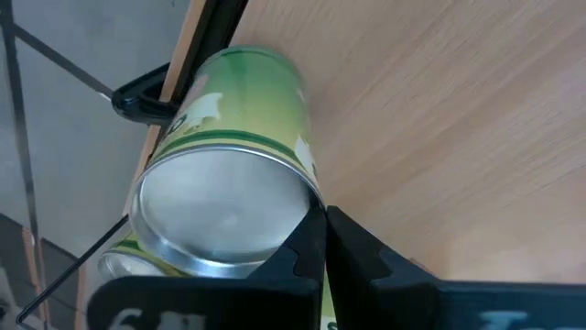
the point at (41,30) vs the point at (53,159) nearer = the point at (41,30)
spatial distance the point at (100,15) to the point at (41,30) = 0.41 m
the point at (84,62) distance from lens = 1.43 m
